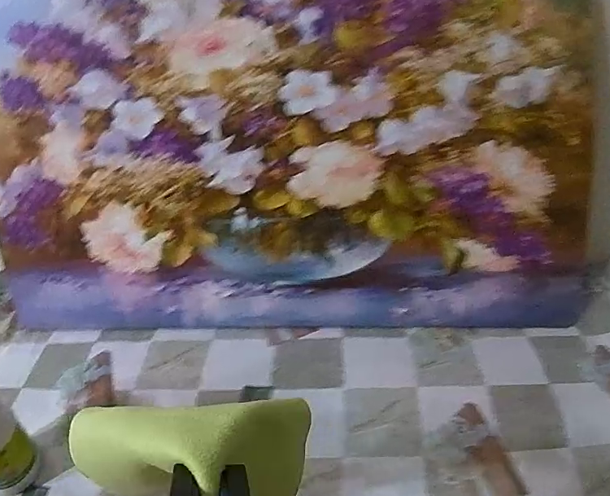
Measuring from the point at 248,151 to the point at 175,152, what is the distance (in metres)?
0.06

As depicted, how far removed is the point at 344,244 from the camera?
43.5cm

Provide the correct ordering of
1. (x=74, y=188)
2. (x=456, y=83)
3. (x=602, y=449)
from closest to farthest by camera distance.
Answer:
(x=602, y=449) → (x=456, y=83) → (x=74, y=188)

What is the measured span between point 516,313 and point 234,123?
0.30 m

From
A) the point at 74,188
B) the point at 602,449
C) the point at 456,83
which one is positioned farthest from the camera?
the point at 74,188

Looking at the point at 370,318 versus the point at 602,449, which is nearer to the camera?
the point at 602,449

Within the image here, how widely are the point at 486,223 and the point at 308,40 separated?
21.1 centimetres

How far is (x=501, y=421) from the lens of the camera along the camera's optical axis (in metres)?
0.35

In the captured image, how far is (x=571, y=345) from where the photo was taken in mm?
424

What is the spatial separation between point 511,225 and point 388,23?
197 millimetres

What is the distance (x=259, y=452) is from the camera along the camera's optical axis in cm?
12.1

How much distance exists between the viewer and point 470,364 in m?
0.41

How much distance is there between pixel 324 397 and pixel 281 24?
300 millimetres

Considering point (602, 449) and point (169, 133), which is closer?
point (602, 449)

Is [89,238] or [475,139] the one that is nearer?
[475,139]

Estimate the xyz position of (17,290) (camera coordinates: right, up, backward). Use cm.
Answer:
(-30.3, -3.6, -46.7)

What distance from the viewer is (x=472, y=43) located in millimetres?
373

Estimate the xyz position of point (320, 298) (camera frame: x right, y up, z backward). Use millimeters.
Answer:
(14, -45, -453)

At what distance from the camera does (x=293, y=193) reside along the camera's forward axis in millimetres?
423

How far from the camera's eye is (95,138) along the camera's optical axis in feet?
1.35

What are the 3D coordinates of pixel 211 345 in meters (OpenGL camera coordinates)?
(-0.085, -0.090, -0.447)

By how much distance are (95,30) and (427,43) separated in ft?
0.90

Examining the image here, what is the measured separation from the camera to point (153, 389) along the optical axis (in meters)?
0.40
